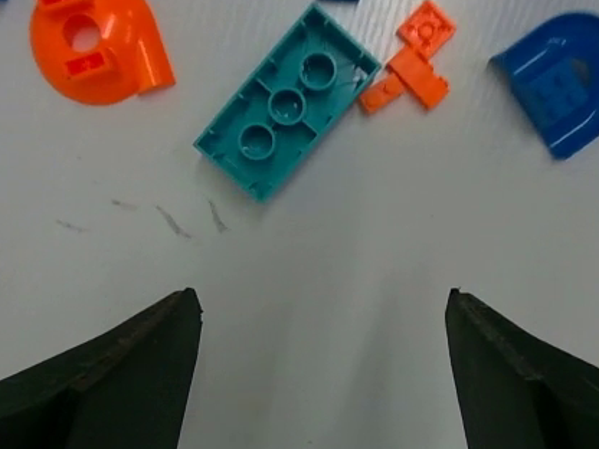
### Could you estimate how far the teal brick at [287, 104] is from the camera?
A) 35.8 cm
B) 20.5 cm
B

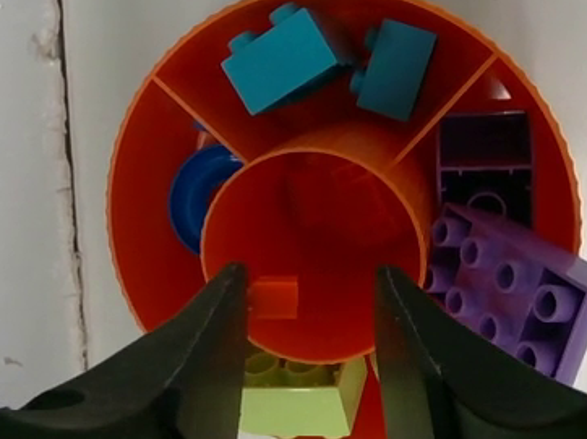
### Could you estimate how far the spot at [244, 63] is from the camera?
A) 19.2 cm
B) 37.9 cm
A

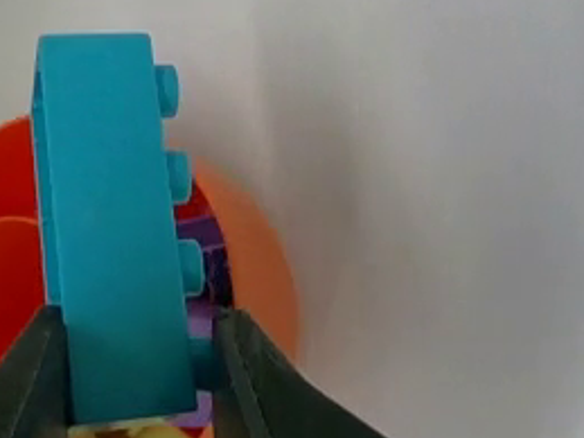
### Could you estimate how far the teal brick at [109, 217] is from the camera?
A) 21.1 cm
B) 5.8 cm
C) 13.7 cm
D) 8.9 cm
C

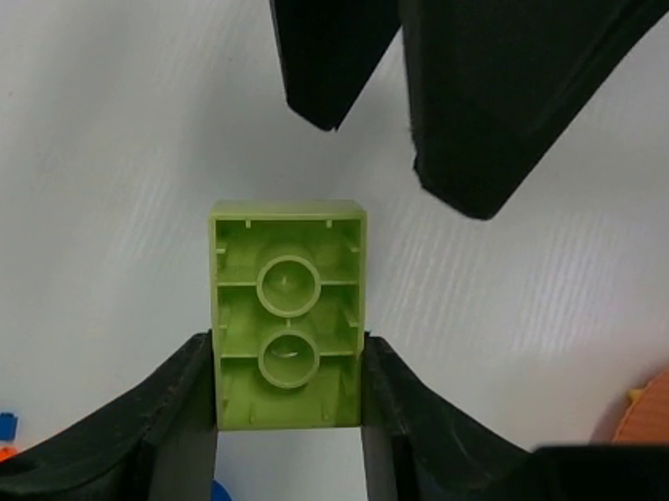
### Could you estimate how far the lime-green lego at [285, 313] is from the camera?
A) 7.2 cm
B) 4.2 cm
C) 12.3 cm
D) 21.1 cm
C

